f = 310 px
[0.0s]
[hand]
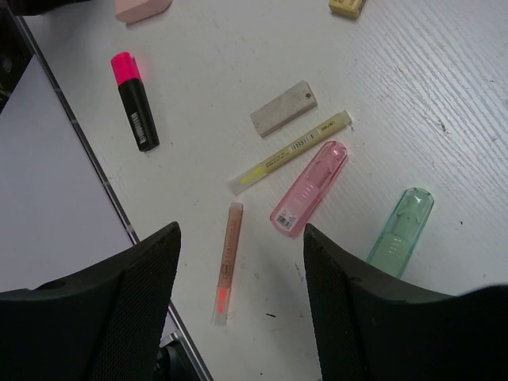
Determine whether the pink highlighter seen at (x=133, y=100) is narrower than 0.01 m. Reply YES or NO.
NO.

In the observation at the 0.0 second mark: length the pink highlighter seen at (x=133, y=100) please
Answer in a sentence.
Measured along its longest side, the pink highlighter seen at (x=133, y=100) is about 0.107 m.

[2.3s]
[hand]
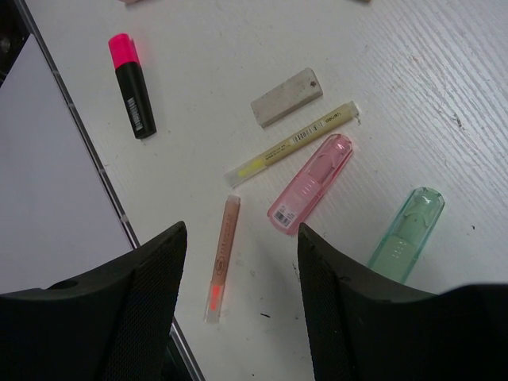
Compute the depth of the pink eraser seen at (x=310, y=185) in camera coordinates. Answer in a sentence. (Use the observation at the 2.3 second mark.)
In camera coordinates, the pink eraser seen at (x=310, y=185) has a depth of 0.229 m.

